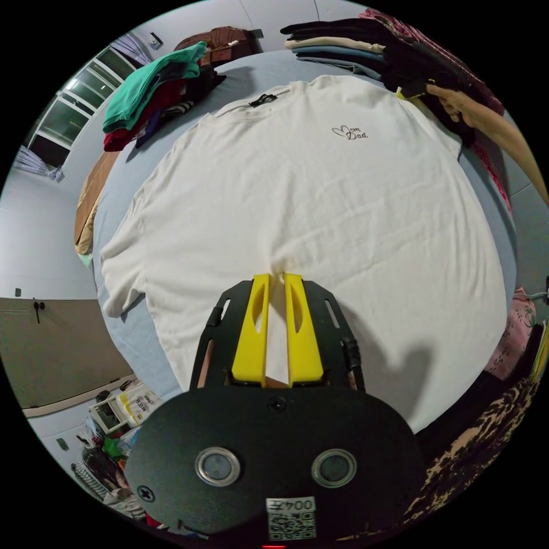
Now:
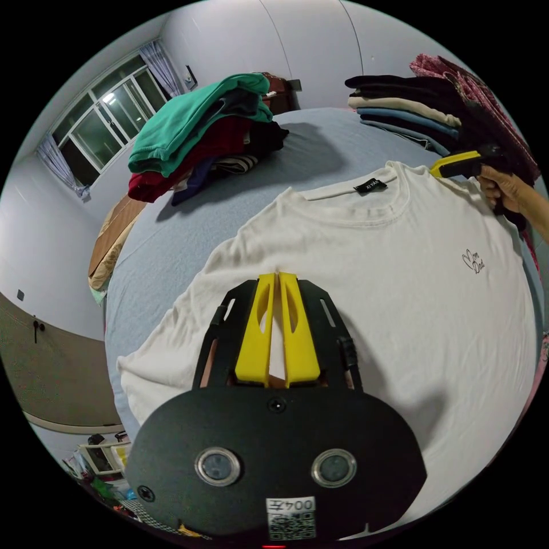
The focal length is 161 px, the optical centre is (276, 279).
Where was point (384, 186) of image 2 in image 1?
[275, 98]
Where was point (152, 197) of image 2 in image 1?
[121, 146]
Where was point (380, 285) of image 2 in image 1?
[240, 150]
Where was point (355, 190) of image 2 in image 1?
[249, 105]
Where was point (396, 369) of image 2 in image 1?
[242, 193]
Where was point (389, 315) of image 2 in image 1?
[241, 164]
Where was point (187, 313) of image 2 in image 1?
[140, 200]
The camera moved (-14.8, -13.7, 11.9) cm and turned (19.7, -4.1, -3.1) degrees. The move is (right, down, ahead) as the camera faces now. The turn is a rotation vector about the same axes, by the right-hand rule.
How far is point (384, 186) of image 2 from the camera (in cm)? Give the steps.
Match in image 1: (275, 98)
Lens distortion: too large to triangulate
Depth ≈ 20.6 cm
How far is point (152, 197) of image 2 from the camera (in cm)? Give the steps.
Match in image 1: (121, 146)
Lens distortion: too large to triangulate
Depth ≈ 30.1 cm
